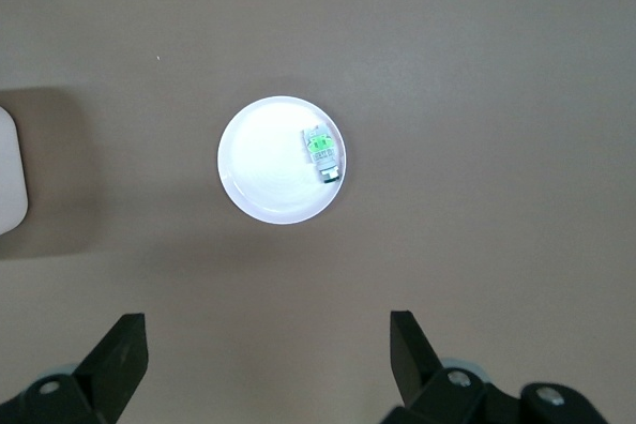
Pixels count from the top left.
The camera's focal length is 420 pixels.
How far forward along the gripper's pointing direction does the pink plate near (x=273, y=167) sit relative to the gripper's fingertips?
[A] 44.9 centimeters [B] 21.9 centimeters
=> A
Gripper pointing at the pink plate with under 4 centimeters of offset from its axis?
[A] Yes [B] No
=> A
